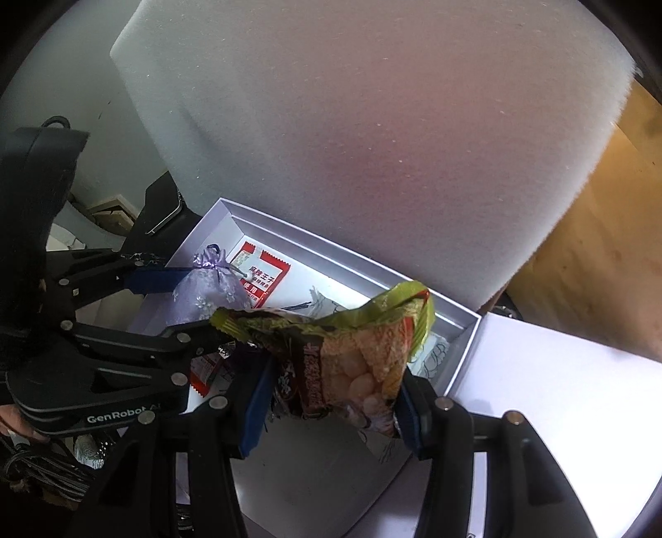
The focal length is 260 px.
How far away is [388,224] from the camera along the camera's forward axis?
117 millimetres

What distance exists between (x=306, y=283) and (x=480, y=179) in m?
0.163

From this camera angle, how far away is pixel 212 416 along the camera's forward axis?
64 mm

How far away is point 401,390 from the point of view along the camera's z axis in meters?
0.086

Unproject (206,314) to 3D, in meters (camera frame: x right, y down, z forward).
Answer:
(-0.079, 0.019, 0.150)

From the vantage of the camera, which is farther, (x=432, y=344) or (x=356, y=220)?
(x=432, y=344)

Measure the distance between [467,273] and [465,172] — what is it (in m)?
0.056

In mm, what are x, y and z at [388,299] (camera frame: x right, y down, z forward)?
(23, 6, 98)

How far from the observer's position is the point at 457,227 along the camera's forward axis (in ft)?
0.291

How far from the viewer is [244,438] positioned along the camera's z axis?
6.2 cm

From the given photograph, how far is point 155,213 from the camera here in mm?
309

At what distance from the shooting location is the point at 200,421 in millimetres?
61

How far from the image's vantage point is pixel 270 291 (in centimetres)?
21.1

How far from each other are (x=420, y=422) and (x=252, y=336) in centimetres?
7.7

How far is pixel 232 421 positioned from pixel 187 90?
177mm

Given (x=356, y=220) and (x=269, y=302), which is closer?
(x=356, y=220)

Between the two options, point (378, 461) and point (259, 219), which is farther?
point (259, 219)
